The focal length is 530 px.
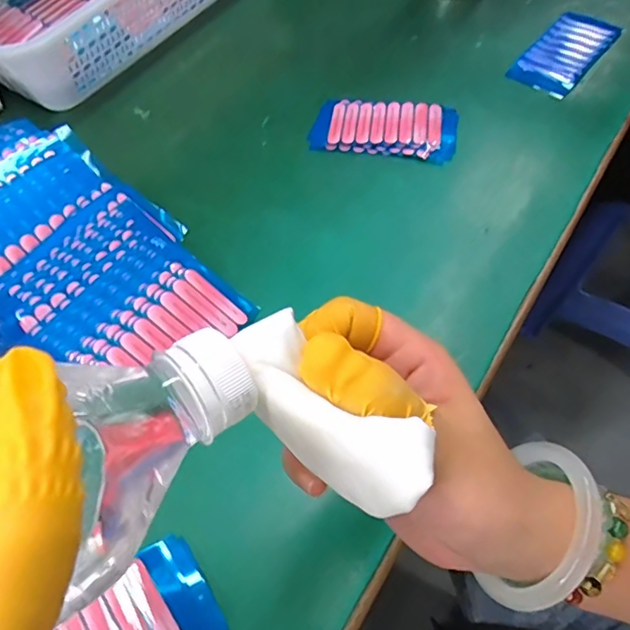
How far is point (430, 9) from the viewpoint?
552 mm

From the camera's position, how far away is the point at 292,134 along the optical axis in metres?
0.462

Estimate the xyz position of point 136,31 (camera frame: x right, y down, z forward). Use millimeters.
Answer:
(-175, -278, 515)

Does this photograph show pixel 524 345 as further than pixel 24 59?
Yes

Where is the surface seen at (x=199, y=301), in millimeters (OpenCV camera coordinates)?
(-76, -9, 344)

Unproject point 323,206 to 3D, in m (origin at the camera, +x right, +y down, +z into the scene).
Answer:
(0.007, -0.083, 0.405)

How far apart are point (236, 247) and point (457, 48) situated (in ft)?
1.025

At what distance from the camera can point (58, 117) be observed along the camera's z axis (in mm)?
499

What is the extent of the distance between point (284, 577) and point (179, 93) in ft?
1.414

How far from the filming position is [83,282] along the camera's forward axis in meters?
0.342

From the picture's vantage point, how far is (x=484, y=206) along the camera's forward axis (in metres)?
0.407

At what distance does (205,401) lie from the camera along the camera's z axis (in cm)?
15.3

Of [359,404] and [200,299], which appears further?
[200,299]

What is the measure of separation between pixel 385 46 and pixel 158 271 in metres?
0.342

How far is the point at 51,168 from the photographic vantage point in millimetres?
412

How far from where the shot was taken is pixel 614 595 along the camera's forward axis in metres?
0.238

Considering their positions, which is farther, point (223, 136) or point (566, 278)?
point (566, 278)

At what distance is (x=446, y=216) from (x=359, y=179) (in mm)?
75

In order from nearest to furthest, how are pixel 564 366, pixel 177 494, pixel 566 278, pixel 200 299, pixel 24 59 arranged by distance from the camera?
1. pixel 177 494
2. pixel 200 299
3. pixel 24 59
4. pixel 566 278
5. pixel 564 366

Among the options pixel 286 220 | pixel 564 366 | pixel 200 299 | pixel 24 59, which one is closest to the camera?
pixel 200 299

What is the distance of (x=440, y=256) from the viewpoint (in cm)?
38.6

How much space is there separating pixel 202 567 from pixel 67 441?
0.207m
